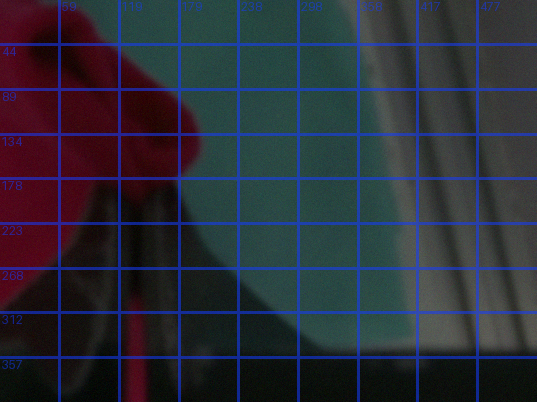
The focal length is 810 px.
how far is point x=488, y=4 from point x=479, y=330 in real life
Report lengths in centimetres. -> 15.0 cm
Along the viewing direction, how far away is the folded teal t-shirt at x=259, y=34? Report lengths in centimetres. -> 33.7 cm
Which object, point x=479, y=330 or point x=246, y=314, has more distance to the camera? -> Point x=479, y=330
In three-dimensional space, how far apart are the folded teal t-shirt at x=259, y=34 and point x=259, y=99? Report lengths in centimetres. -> 2.8 cm
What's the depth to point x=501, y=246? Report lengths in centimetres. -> 40.0 cm
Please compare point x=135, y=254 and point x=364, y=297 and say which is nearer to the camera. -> Point x=135, y=254
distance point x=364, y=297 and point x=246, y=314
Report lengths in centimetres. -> 26.1 cm
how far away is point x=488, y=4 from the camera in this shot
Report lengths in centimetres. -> 38.9 cm
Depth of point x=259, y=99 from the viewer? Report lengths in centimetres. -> 33.6 cm
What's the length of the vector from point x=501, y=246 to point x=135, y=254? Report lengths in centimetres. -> 31.7 cm
